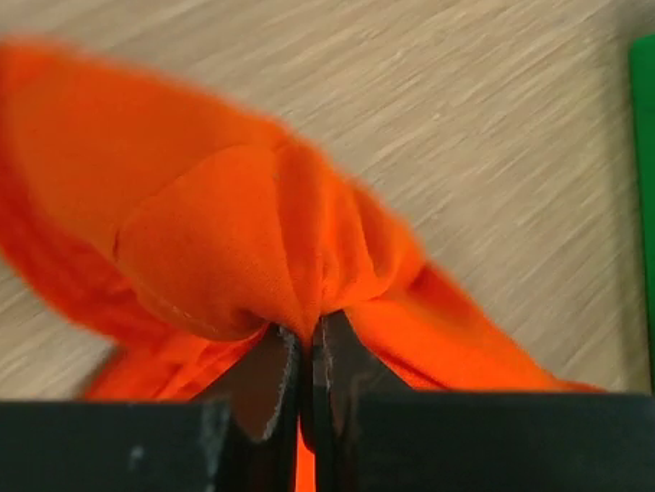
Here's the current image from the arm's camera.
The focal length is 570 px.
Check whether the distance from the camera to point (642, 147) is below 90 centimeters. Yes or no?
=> yes
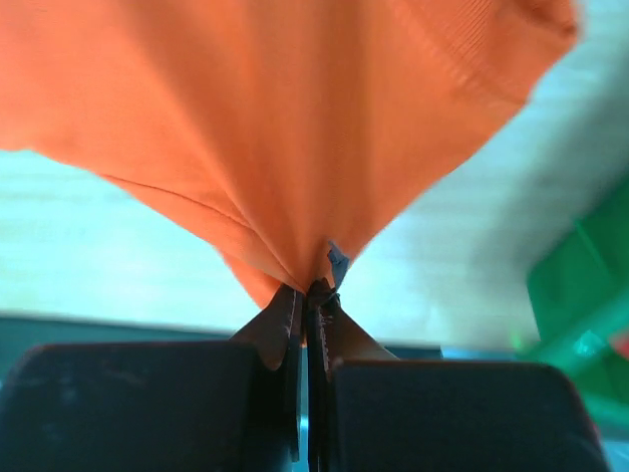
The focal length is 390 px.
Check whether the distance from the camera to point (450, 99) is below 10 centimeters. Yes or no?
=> no
